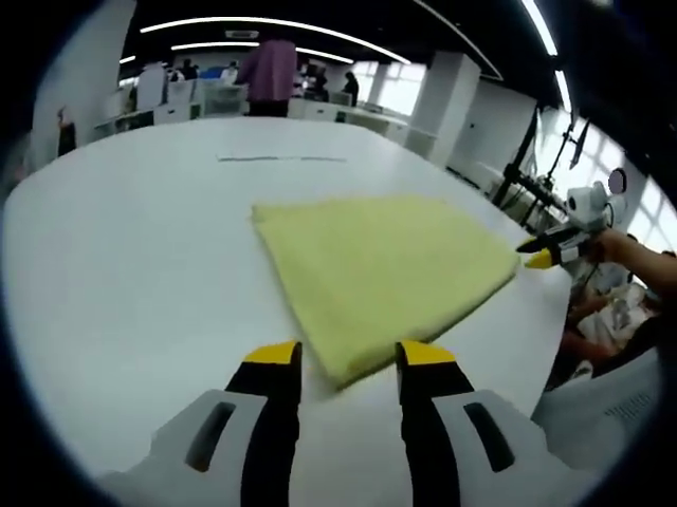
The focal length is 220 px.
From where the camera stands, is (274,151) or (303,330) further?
(274,151)

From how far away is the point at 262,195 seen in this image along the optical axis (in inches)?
11.71

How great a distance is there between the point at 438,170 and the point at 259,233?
27.81 inches

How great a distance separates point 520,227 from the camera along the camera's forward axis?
53.6 centimetres

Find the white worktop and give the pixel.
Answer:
(127, 275)

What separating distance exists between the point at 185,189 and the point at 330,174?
0.265 m

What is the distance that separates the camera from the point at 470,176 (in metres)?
4.441

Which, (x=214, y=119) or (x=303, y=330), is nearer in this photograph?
(x=303, y=330)

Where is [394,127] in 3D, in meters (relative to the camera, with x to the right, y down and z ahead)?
(0.661, -1.749, 2.859)

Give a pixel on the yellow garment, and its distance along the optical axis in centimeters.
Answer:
(386, 269), 22.9 centimeters

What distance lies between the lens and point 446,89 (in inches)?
131.93

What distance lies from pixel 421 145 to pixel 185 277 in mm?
4652

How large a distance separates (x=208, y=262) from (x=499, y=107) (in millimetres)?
5706

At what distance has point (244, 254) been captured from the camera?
0.203 metres

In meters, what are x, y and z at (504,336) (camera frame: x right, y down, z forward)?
(0.176, 0.099, 0.194)

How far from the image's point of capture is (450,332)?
18.7 centimetres

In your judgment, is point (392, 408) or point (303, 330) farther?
point (303, 330)

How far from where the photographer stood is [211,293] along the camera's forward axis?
6.22 inches

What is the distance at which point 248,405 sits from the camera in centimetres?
5.4
